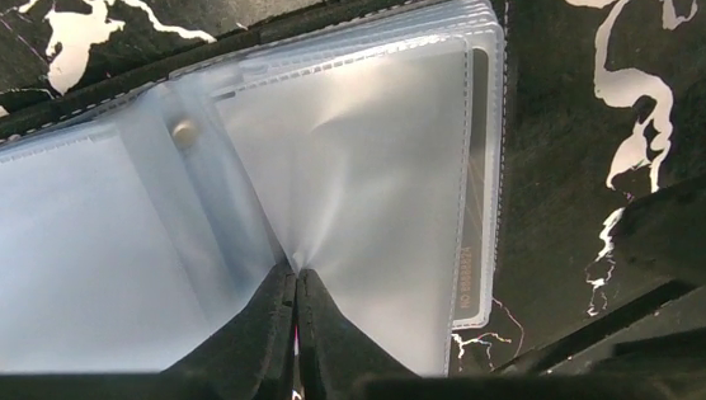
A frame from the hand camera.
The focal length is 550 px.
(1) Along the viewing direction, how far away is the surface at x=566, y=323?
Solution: 0.229 meters.
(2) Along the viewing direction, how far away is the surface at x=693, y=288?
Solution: 0.258 meters.
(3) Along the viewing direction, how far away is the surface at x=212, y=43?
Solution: 0.110 meters.
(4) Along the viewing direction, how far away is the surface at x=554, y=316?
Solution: 0.221 meters.
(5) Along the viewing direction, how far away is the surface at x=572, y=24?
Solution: 0.143 meters.
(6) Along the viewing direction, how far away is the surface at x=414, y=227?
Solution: 0.146 meters.
